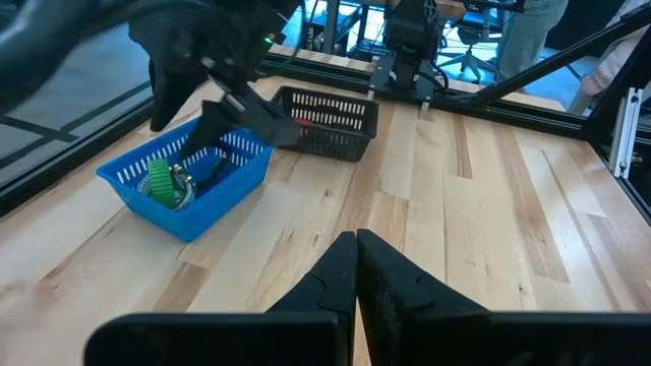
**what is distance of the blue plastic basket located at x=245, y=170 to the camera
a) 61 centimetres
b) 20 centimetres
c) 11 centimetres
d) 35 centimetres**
d) 35 centimetres

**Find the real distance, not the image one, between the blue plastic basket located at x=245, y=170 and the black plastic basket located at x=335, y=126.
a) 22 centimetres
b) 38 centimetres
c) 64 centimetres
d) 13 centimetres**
a) 22 centimetres

